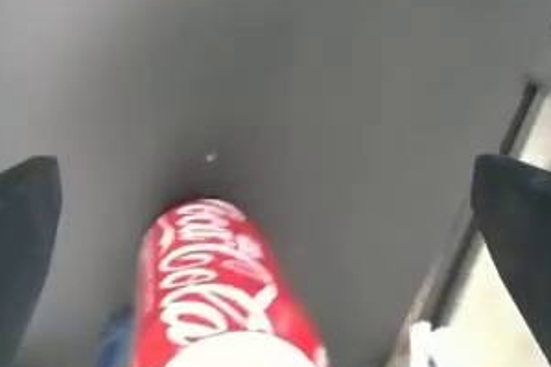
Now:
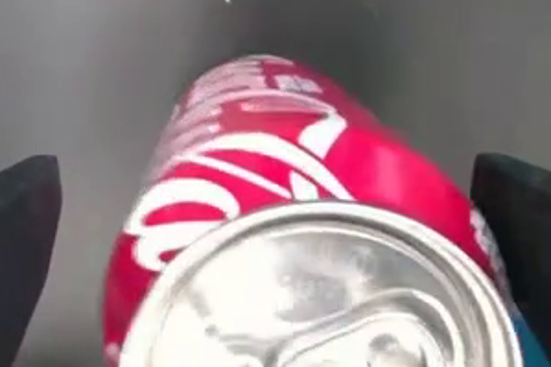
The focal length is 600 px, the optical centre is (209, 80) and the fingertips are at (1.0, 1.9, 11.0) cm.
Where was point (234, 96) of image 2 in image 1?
[214, 248]
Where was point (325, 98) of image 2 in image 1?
[265, 265]
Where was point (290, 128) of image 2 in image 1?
[249, 288]
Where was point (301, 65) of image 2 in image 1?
[249, 224]
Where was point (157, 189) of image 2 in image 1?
[174, 299]
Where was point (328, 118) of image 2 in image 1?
[269, 286]
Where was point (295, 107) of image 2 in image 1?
[251, 273]
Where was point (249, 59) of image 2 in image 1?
[217, 206]
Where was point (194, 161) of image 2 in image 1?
[196, 298]
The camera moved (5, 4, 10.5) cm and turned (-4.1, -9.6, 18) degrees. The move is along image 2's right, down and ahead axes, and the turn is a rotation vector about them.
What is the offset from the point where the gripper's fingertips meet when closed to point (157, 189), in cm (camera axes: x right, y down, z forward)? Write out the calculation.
Same point in image 1: (174, 299)
Lens distortion: small
Without the rotation = (174, 299) rotated by (4.1, 9.6, -18) degrees = (335, 239)
Parallax in x = 335 − 157 = 178 px
Pixels from centre = 335 − 209 = 126 px
Depth = (focal length × move right − pixels from centre × move ahead) / parallax = (600 × 5 − 126 × 10.5) / 178 = (3000 − 1323) / 178 = 1677 / 178 = 9.4 cm
Right of the camera = (x − centre x) × depth / focal length = (157 − 209) × 9.4 / 600 = -0.8 cm
Down from the camera = (y − centre y) × depth / focal length = (189 − 80) × 9.4 / 600 = 1.7 cm
From the fingertips = (right, down, depth) − fingertips = (-0.8, 1.7, 9.4) − (1.0, 1.9, 11.0) = (-1.8, -0.2, -1.6) cm
Between the fingers? yes
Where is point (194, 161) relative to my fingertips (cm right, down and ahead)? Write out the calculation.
Same point in image 1: (196, 298)
Lens distortion: small
Without the rotation = (196, 298) rotated by (4.1, 9.6, -18) degrees = (356, 233)
Parallax in x = 356 − 194 = 162 px
Pixels from centre = 356 − 209 = 147 px
Depth = (focal length × move right − pixels from centre × move ahead) / parallax = (600 × 5 − 147 × 10.5) / 162 = (3000 − 1543.5) / 162 = 1456.5 / 162 = 9.0 cm
Right of the camera = (x − centre x) × depth / focal length = (194 − 209) × 9.0 / 600 = -0.2 cm
Down from the camera = (y − centre y) × depth / focal length = (161 − 80) × 9.0 / 600 = 1.2 cm
From the fingertips = (right, down, depth) − fingertips = (-0.2, 1.2, 9.0) − (1.0, 1.9, 11.0) = (-1.2, -0.7, -2.0) cm
Between the fingers? maybe
